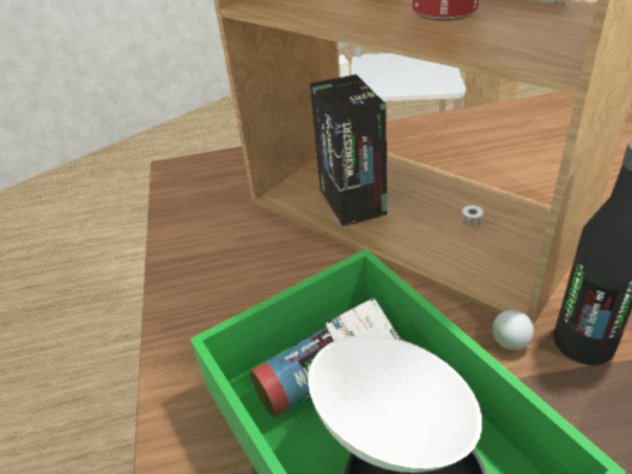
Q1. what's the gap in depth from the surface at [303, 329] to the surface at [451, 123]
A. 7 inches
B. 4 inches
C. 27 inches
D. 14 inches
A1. D

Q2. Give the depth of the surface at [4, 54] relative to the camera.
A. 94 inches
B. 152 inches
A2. A

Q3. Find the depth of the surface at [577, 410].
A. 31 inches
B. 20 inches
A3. B

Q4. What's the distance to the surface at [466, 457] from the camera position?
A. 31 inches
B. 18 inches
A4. B

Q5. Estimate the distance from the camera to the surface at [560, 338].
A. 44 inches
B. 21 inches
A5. B

